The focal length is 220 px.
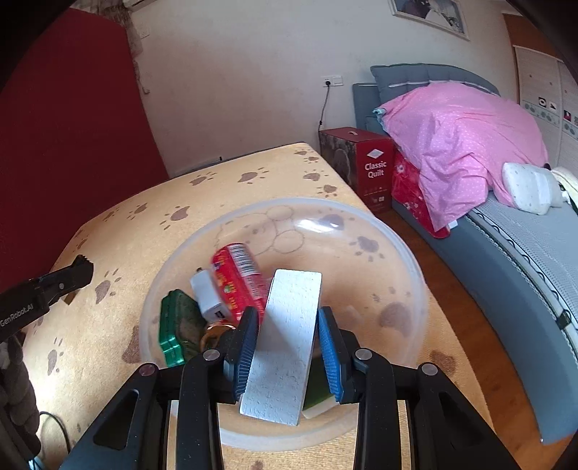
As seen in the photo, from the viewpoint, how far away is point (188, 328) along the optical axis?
0.139 meters

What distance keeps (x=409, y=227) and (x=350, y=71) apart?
125.1 cm

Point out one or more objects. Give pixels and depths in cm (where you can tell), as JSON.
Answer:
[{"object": "gold ring", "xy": [217, 331]}, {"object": "white block", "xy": [289, 336], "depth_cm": 10.7}, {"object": "pink duvet", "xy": [462, 141], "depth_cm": 64.8}, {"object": "cloth-covered table", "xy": [119, 231], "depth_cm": 35.4}, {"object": "bowl", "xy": [289, 201], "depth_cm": 23.8}]

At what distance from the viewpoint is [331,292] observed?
0.595 feet

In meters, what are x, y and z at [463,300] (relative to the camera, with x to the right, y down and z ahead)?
(0.821, 0.214, 0.809)

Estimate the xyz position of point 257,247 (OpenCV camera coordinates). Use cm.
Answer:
(-3.6, -0.8, 24.0)

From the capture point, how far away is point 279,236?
0.810 ft

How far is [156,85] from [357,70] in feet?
4.936

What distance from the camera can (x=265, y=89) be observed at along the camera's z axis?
4.110ft

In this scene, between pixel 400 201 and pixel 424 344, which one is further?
pixel 400 201

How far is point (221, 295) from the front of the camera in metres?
0.161

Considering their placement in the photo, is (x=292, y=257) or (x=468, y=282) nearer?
(x=292, y=257)

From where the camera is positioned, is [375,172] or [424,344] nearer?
[424,344]

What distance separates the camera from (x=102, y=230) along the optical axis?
15.47 inches

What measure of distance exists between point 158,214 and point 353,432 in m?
0.426

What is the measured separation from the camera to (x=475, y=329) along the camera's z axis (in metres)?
0.689

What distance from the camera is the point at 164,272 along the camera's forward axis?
0.619 feet

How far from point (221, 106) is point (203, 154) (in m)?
0.398
